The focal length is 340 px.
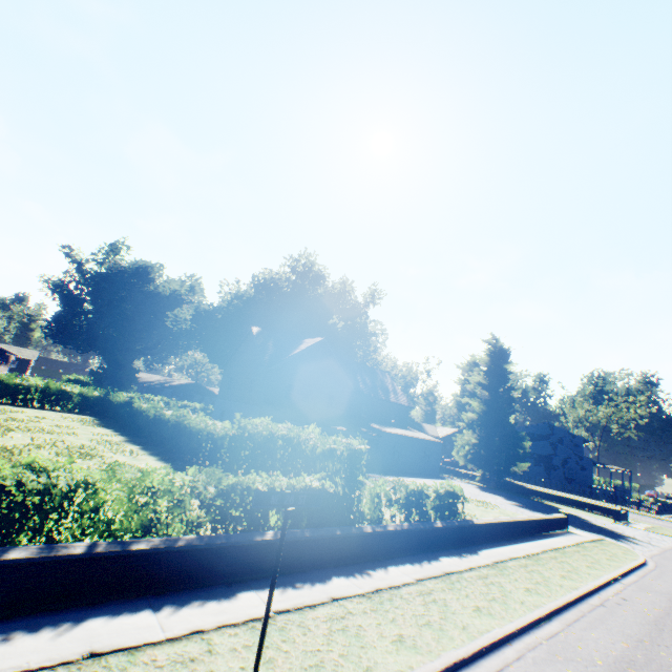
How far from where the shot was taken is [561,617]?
7.86m

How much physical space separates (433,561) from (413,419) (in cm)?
7271

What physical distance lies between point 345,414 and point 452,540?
78.5 ft

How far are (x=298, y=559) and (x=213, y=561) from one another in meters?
2.05

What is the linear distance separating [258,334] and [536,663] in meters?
30.6

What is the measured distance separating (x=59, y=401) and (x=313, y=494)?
3494 cm

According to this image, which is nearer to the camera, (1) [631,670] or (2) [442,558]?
(1) [631,670]

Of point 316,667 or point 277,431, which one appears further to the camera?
point 277,431

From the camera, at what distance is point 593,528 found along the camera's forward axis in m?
20.7

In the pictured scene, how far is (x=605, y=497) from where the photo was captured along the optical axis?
39.9 m

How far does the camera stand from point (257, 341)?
3225 centimetres

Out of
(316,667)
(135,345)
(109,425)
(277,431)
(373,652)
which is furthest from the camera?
(135,345)

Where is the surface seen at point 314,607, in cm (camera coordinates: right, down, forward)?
(-39, 495, 612)

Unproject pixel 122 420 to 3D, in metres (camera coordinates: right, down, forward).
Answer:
(-17.12, 6.77, 26.92)

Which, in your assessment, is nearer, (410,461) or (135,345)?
(410,461)

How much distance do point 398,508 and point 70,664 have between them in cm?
901

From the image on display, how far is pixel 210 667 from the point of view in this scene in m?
4.31

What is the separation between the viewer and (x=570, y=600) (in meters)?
8.73

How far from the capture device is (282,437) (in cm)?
1251

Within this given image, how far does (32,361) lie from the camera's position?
249 feet

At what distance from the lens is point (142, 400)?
2672 centimetres

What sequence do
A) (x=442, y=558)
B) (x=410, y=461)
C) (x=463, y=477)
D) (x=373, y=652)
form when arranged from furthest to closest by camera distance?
(x=463, y=477) > (x=410, y=461) > (x=442, y=558) > (x=373, y=652)

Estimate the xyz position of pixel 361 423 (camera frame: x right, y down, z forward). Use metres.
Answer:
(2.54, 8.66, 33.19)
